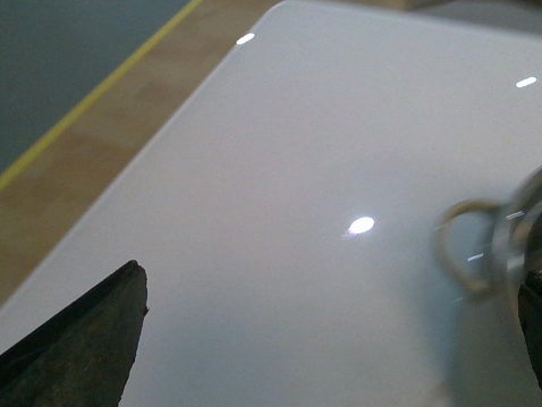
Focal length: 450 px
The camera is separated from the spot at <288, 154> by 56 cm.
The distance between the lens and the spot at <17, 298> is 47 cm.
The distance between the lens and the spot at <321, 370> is 40 cm.
